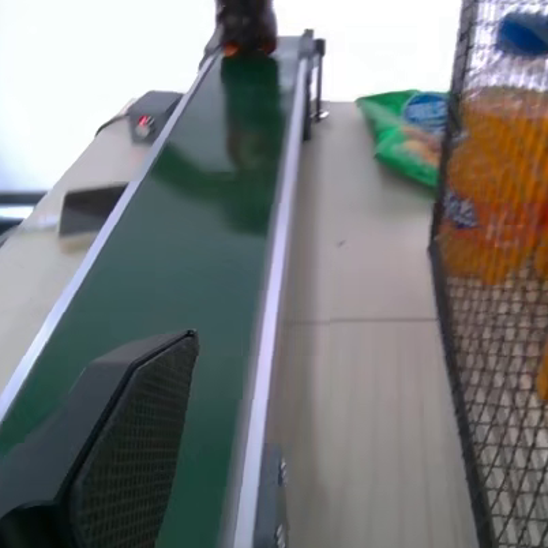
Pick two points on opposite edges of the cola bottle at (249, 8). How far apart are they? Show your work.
Physical size ~ 5.2 cm
Endpoints: (217, 10), (272, 7)
Size in the image = sqrt((272 - 217)**2 + (10 - 7)**2) = 55 px
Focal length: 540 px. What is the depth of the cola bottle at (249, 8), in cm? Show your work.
Distance = focal length * physical size / size in the image = 540 * 5.2 / 55 = 51.1 cm
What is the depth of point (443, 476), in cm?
25.6
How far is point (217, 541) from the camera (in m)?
0.156
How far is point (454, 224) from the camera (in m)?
0.333
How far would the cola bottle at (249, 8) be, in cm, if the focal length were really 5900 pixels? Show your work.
Distance = focal length * physical size / size in the image = 5900 * 5.2 / 55 = 557.8 cm
